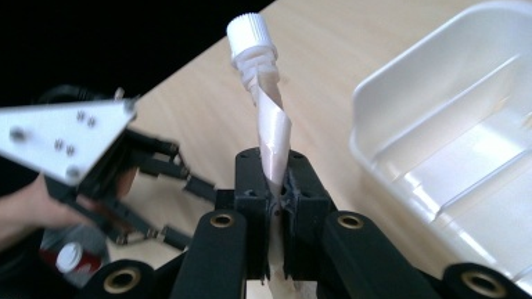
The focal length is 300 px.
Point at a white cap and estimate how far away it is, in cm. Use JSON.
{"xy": [247, 33], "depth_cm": 12.1}
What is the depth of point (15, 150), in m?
0.176
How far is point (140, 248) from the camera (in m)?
0.326
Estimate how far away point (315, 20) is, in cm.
41.8
